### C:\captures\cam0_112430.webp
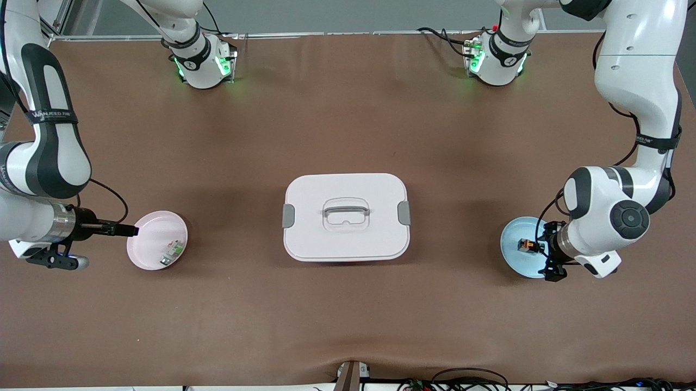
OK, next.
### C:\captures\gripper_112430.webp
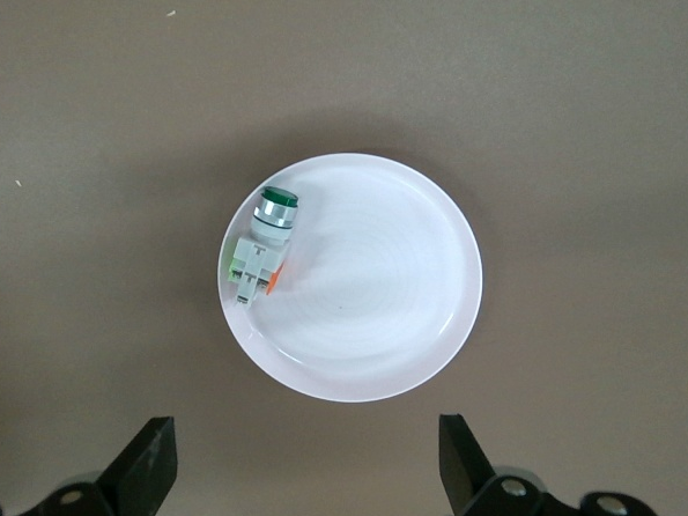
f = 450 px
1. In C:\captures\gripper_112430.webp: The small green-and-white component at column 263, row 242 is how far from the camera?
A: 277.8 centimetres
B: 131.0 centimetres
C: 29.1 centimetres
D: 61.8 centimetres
C
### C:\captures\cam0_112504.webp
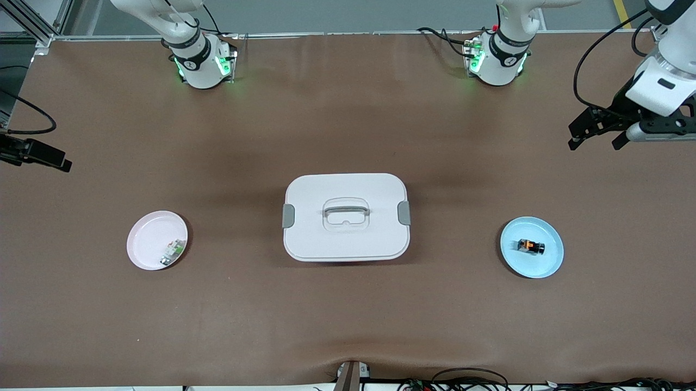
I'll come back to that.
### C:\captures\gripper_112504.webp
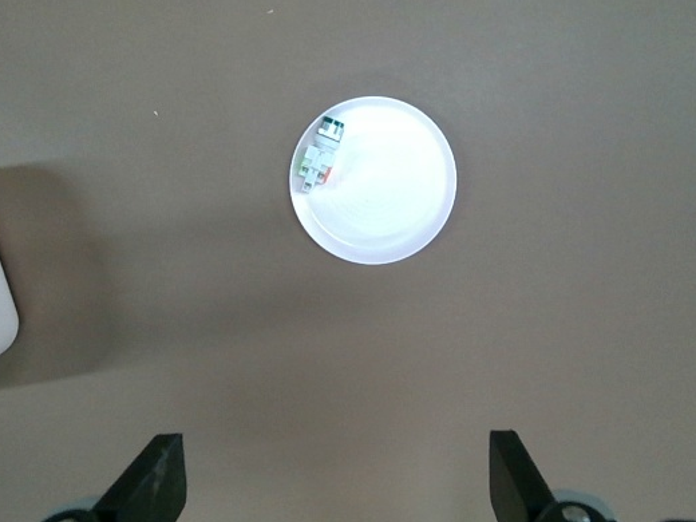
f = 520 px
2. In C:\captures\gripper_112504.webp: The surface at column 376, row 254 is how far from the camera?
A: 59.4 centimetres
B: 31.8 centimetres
A
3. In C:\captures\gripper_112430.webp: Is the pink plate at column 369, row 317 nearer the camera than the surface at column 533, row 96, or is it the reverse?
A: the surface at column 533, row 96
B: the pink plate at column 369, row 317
A
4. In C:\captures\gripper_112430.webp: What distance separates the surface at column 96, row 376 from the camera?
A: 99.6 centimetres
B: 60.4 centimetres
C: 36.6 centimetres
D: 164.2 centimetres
C
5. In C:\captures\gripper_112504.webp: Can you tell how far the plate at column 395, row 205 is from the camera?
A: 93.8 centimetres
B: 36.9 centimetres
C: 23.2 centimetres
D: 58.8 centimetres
D
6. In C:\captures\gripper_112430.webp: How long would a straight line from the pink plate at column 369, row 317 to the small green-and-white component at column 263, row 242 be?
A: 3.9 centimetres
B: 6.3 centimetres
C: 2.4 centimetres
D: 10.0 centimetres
D
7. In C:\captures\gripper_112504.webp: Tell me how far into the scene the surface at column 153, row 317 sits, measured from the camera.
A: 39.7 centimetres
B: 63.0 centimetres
B
